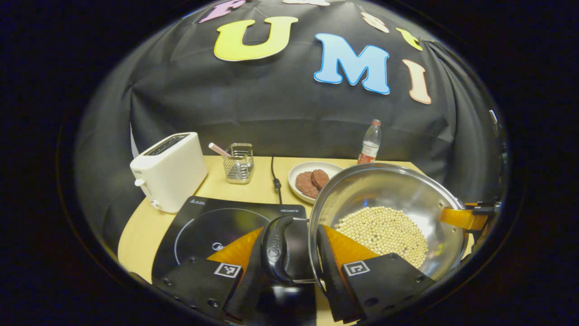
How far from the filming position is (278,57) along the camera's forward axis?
38.7cm

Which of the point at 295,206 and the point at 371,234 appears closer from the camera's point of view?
the point at 371,234

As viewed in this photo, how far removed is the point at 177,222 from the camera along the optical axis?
21.5 centimetres

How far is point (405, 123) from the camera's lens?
19.88 inches

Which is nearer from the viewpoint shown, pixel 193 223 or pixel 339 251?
pixel 339 251

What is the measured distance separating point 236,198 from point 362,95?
24.69 inches

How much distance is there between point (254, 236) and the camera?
120 mm

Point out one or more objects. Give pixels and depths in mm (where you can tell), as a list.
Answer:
- black induction cooktop [217,222]: 240 mm
- wire basket [239,162]
- white toaster [169,170]: 259 mm
- water bottle [370,142]
- steel pot [384,189]: 221 mm

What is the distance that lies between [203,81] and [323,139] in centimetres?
56.4

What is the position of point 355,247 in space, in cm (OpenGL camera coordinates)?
(5.3, -7.4, -8.8)

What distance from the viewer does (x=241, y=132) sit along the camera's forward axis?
0.547 metres

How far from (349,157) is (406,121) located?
0.381 metres

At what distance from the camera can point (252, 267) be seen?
7.1 cm

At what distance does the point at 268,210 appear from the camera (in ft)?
0.926

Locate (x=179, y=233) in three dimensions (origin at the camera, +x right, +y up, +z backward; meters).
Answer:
(-0.213, -0.152, -0.189)

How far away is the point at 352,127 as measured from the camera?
0.546 m

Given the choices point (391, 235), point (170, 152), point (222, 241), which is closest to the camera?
point (391, 235)

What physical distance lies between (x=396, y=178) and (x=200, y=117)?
26.38 inches
